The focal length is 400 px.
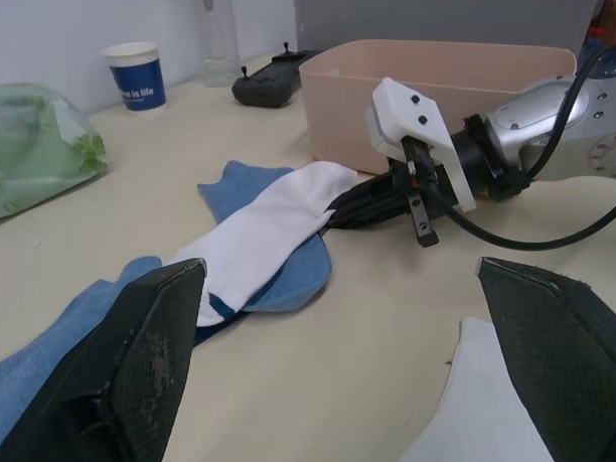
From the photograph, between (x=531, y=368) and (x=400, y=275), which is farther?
(x=400, y=275)

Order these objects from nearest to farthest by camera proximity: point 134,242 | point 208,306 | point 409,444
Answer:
point 409,444
point 208,306
point 134,242

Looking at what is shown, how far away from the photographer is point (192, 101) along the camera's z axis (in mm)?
641

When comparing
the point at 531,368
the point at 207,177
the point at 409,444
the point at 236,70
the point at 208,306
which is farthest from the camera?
the point at 236,70

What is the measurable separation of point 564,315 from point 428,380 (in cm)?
16.2

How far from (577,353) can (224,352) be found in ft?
0.67

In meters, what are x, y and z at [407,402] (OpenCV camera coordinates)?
(0.051, 0.089, 0.206)

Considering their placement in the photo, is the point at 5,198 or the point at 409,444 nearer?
the point at 409,444

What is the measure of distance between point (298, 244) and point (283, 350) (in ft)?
0.29

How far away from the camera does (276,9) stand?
0.85 meters

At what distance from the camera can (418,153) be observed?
23.1 cm

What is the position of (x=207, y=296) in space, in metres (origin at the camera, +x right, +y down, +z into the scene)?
(-0.066, 0.043, 0.260)

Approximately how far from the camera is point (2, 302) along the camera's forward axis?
0.28 meters

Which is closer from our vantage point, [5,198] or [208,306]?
[208,306]

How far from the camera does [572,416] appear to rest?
0.222 feet

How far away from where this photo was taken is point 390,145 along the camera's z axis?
23.5 centimetres

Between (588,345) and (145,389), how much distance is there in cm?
7.3

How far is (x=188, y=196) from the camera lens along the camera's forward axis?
0.39 metres

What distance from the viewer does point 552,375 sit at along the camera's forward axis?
2.87 inches

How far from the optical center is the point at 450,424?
19.5 cm

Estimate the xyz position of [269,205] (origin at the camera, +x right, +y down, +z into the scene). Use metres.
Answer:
(-0.034, -0.022, 0.349)

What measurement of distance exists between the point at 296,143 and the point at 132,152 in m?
0.20

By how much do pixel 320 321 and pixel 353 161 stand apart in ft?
0.65
